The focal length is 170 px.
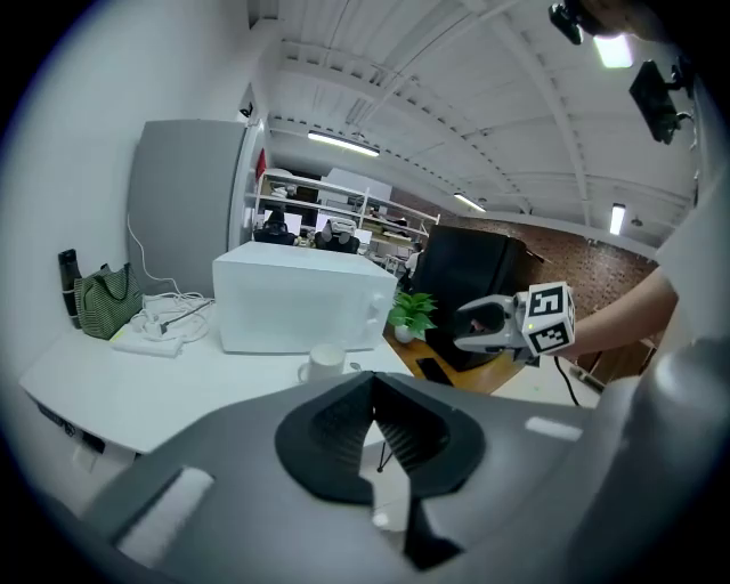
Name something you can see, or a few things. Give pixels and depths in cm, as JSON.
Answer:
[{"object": "mug", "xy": [324, 363], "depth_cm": 33.7}]

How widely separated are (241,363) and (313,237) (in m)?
2.611

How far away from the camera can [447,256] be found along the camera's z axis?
24.46 inches

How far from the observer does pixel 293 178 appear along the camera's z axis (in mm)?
2704

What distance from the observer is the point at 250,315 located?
358mm

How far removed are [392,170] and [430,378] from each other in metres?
4.360

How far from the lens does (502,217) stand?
12.302ft

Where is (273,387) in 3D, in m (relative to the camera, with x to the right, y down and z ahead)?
(-0.212, 0.222, 0.332)

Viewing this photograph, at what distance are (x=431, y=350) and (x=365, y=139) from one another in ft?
12.418

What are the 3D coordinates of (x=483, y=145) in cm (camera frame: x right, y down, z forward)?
(175.4, -217.7, 184.4)

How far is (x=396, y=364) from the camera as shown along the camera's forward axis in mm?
507

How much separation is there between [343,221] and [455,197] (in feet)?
13.814

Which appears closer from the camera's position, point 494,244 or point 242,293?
point 242,293

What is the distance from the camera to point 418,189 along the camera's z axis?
3.948 meters

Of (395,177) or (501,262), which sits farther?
(395,177)

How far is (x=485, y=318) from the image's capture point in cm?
29.2

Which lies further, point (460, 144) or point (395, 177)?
point (395, 177)

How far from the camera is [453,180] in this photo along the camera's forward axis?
3.502m
